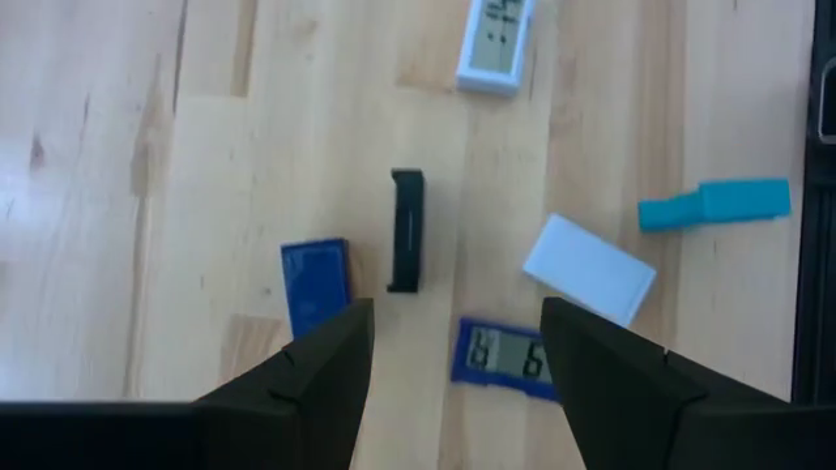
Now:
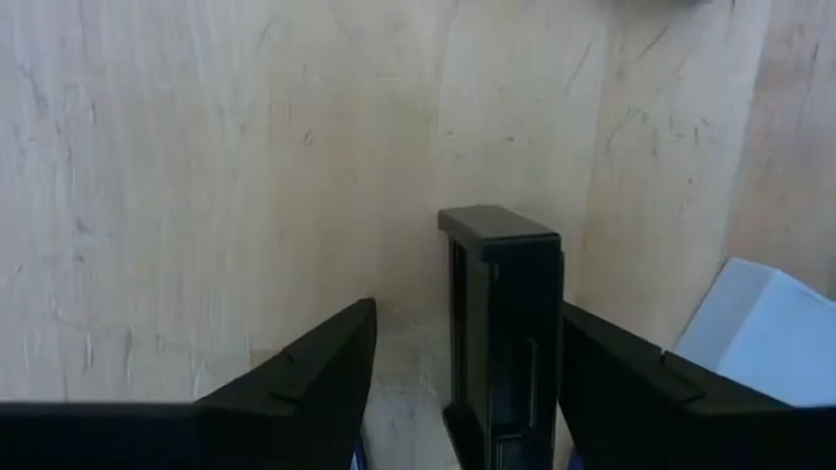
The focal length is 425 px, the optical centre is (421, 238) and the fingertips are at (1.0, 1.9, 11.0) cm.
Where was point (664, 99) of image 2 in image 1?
[499, 138]
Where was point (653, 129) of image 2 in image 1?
[496, 151]
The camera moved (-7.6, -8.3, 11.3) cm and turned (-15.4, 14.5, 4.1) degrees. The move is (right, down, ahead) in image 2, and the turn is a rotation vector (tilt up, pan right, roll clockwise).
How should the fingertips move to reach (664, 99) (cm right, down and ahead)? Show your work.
Match in image 1: (499, 138)
Lens distortion: small
Corrected for the turn = (499, 138) rotated by (15.4, -14.5, -4.1) degrees = (380, 6)
Disparity in x = 380 - 664 = -284 px
Pixels from centre = 380 - 421 = -41 px
Depth = (focal length * move right - pixels from centre * move ahead) / disparity = (425 * (-7.6) - (-41) * 11.3) / (-284) = (-3230 - (-463.3)) / (-284) = -2766.7 / (-284) = 9.7 cm
Right of the camera = (x - centre x) * depth / focal length = (664 - 421) * 9.7 / 425 = 5.5 cm
Down from the camera = (y - centre y) * depth / focal length = (99 - 238) * 9.7 / 425 = -3.2 cm
Offset = (right, down, depth) - fingertips = (5.5, -3.2, 9.7) - (1.0, 1.9, 11.0) = (4.5, -5.1, -1.3) cm
Between the fingers? no
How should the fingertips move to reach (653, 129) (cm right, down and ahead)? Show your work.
Match in image 1: (496, 151)
Lens distortion: small
Corrected for the turn = (496, 151) rotated by (15.4, -14.5, -4.1) degrees = (378, 21)
Disparity in x = 378 - 653 = -275 px
Pixels from centre = 378 - 421 = -43 px
Depth = (focal length * move right - pixels from centre * move ahead) / disparity = (425 * (-7.6) - (-43) * 11.3) / (-275) = (-3230 - (-485.9)) / (-275) = -2744.1 / (-275) = 10.0 cm
Right of the camera = (x - centre x) * depth / focal length = (653 - 421) * 10.0 / 425 = 5.5 cm
Down from the camera = (y - centre y) * depth / focal length = (129 - 238) * 10.0 / 425 = -2.6 cm
Offset = (right, down, depth) - fingertips = (5.5, -2.6, 10.0) - (1.0, 1.9, 11.0) = (4.5, -4.5, -1.0) cm
Between the fingers? no
